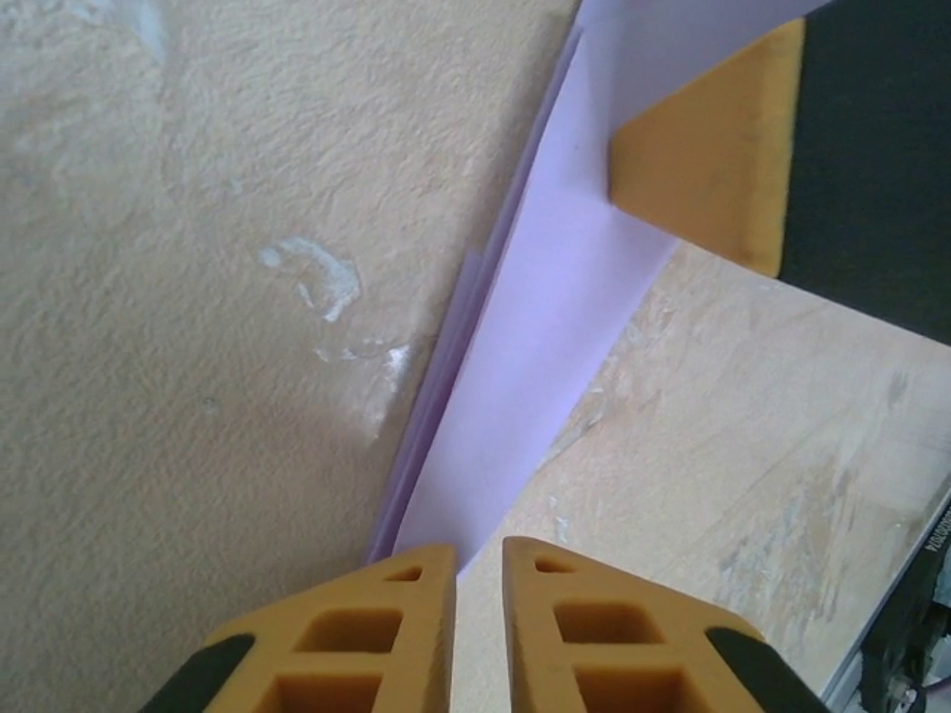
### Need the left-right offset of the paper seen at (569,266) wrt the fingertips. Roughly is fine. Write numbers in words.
two centimetres to the right

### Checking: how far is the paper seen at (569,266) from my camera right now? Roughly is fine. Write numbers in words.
eleven centimetres

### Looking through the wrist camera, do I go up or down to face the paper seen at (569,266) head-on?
up

